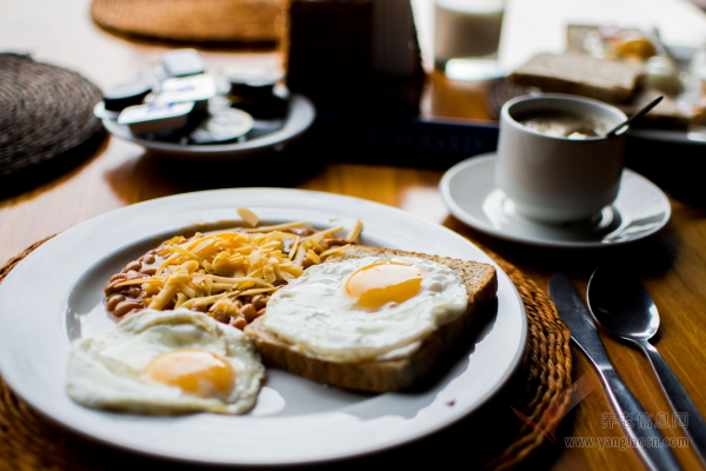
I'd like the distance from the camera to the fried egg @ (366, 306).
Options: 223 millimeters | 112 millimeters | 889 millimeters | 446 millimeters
446 millimeters

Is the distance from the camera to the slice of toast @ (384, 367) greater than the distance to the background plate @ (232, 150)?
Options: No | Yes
No

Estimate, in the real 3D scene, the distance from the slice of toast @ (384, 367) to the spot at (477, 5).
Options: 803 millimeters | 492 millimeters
492 millimeters

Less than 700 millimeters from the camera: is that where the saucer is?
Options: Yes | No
Yes

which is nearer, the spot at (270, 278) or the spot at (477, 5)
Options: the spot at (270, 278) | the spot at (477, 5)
the spot at (270, 278)

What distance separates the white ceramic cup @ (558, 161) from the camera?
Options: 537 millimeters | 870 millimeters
537 millimeters

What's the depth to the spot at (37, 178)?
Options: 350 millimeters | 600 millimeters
600 millimeters

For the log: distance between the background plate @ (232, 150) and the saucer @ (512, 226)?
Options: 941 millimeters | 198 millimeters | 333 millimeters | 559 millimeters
198 millimeters

